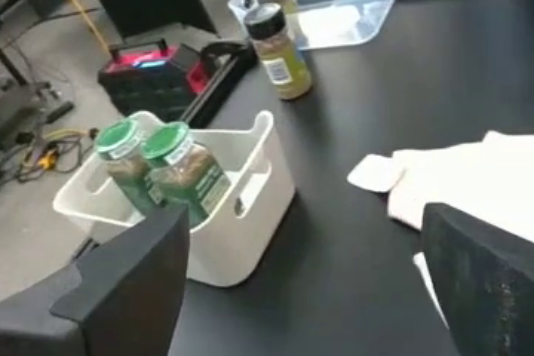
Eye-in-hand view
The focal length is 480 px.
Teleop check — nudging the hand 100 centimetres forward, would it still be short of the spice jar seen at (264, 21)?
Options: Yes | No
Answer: No
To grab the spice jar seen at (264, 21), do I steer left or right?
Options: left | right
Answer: left
